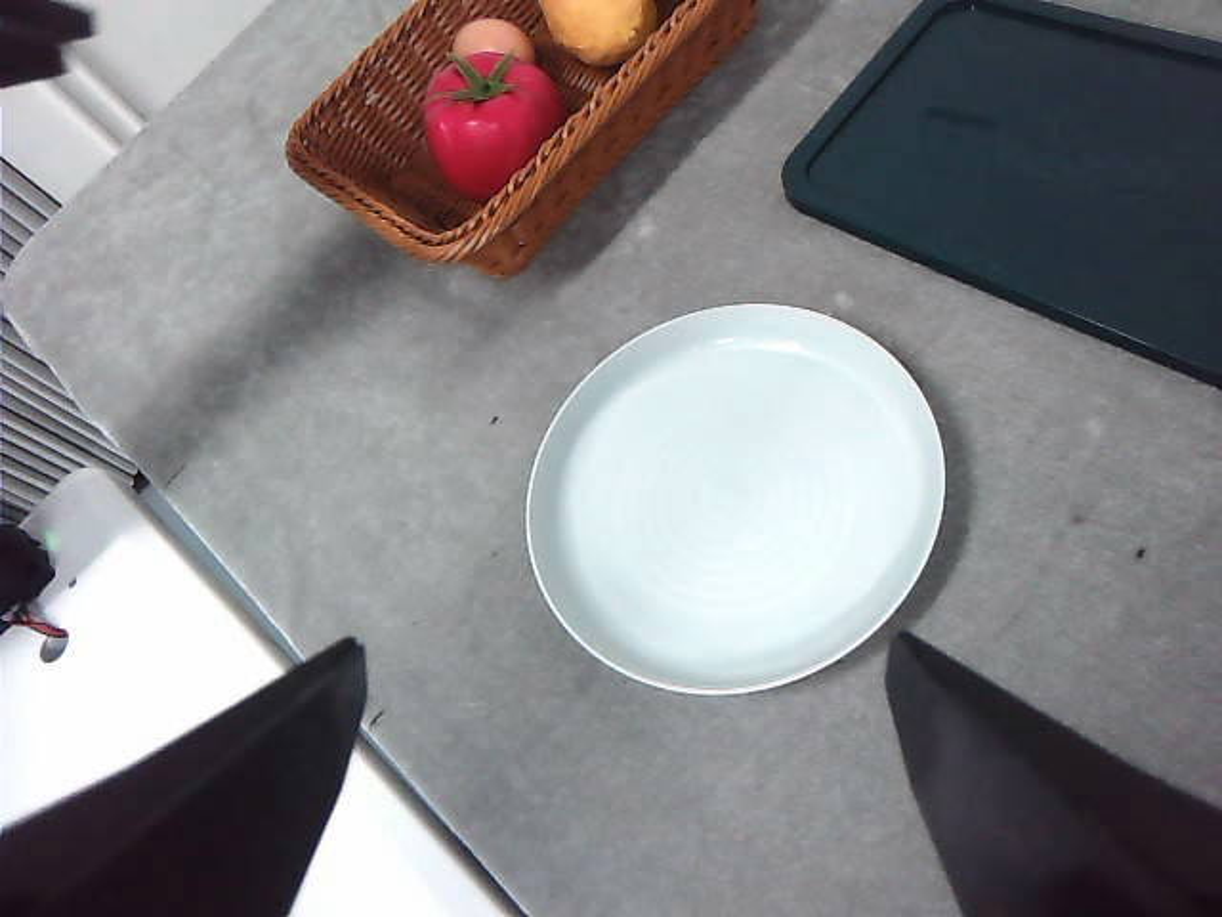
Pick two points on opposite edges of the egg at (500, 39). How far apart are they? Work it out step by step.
Real size ≈ 4.7 cm
Edges: (455, 37), (531, 42)
Apparent size = √((531 − 455)² + (42 − 37)²) = 76 px
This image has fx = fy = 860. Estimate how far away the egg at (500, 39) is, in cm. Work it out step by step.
Depth = focal length × real size ÷ apparent size = 860 × 4.7 ÷ 76 = 53.2 cm
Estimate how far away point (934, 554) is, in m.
0.35
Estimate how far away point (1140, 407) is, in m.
0.35
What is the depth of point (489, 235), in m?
0.44
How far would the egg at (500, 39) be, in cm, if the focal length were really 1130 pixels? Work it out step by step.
Depth = focal length × real size ÷ apparent size = 1130 × 4.7 ÷ 76 = 69.9 cm
